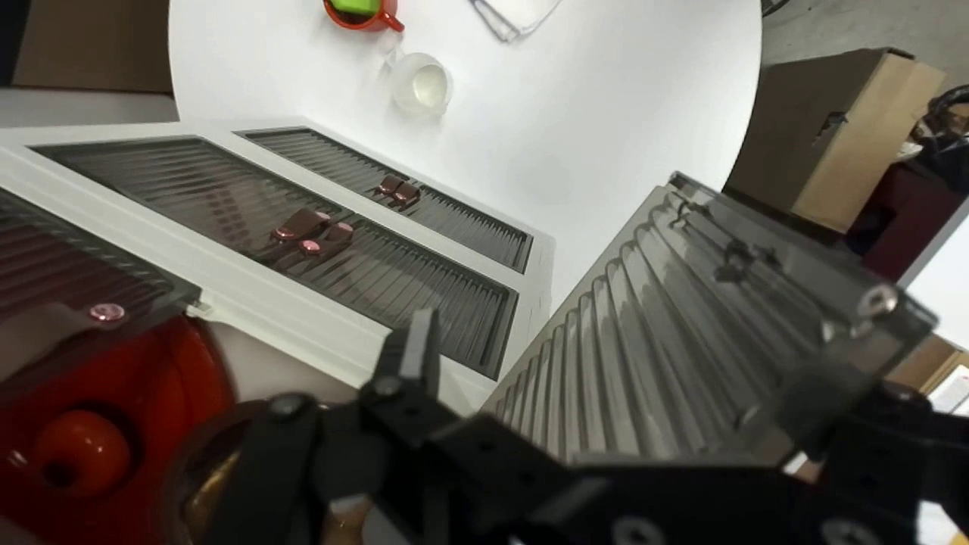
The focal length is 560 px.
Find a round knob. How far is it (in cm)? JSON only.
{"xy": [83, 453], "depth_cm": 40.3}
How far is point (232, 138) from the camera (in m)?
0.653
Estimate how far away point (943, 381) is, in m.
0.779
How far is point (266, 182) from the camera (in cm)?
58.7
